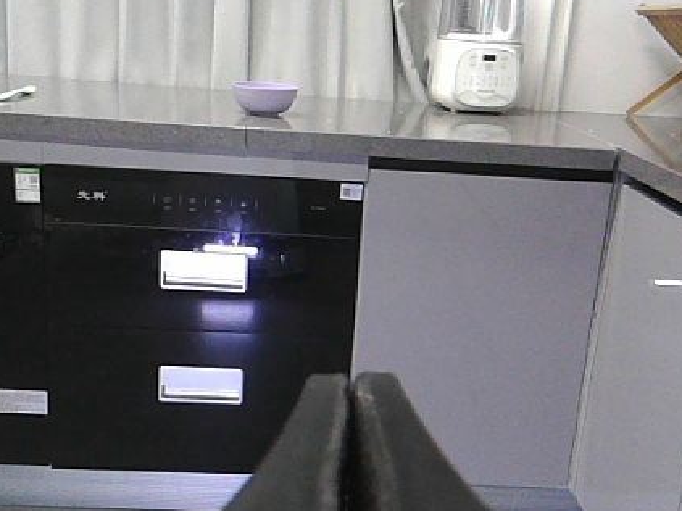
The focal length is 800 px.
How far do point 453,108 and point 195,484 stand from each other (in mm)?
972

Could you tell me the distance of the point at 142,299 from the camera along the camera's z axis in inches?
61.31

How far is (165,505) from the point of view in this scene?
1709mm

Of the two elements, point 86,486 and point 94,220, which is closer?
point 94,220

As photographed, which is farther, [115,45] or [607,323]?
[115,45]

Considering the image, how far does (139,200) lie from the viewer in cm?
149.5

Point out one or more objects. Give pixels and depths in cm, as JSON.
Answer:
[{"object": "white blender", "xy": [481, 33], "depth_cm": 173.0}]

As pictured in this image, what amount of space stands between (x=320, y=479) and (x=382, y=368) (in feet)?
4.74

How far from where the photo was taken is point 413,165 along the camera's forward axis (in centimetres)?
139.7

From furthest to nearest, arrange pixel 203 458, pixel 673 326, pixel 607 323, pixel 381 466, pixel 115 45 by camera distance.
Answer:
pixel 115 45 → pixel 203 458 → pixel 607 323 → pixel 673 326 → pixel 381 466

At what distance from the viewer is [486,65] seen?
170.8cm

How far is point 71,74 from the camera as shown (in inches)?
80.35

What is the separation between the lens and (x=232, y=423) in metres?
1.65

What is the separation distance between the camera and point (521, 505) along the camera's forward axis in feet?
5.39

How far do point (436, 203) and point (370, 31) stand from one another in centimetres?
64.4

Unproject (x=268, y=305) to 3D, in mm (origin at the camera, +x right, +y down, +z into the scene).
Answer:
(-140, 97, 1566)

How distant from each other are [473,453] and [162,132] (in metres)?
0.85

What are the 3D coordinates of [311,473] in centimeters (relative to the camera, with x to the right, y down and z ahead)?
(-0.3, 2.4, 8.9)
